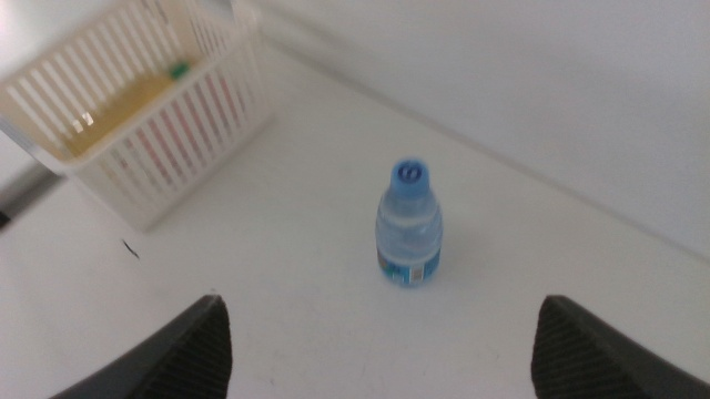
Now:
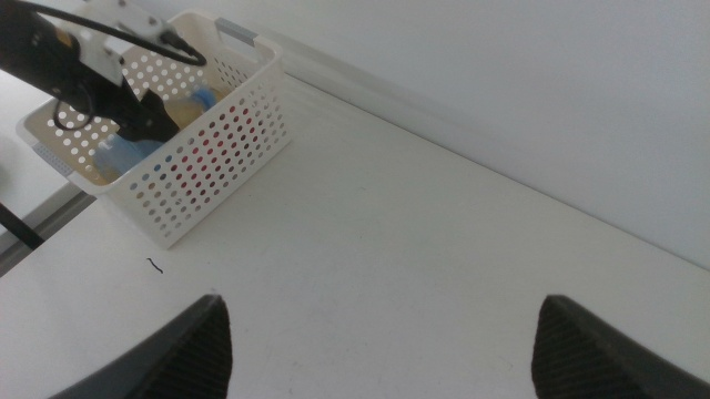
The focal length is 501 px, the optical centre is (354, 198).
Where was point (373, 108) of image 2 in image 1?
[359, 78]
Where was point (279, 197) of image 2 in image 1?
[261, 175]
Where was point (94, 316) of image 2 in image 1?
[67, 303]
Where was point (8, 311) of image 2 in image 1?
out of view
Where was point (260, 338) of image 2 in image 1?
[243, 323]
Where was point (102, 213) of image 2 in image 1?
[72, 193]
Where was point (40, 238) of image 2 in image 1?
[10, 220]
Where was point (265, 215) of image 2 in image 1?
[247, 193]
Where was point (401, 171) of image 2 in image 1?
[389, 145]
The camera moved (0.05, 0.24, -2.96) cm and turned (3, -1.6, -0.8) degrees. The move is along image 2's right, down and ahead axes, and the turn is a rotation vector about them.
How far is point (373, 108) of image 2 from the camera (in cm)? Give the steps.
In image 1: (359, 78)
Lens distortion: small
Without the rotation = (359, 78) rotated by (-3, 1.6, 0.8) degrees = (374, 106)
Shift in y = 106 - 108 = -2 px, too small to triangulate
Depth ≈ 72.3 cm
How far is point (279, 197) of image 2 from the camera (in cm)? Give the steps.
In image 1: (261, 175)
Lens distortion: small
Without the rotation = (261, 175) rotated by (-3, 1.6, 0.8) degrees = (276, 200)
Shift in x = 276 - 279 = -3 px, too small to triangulate
Depth ≈ 63.6 cm
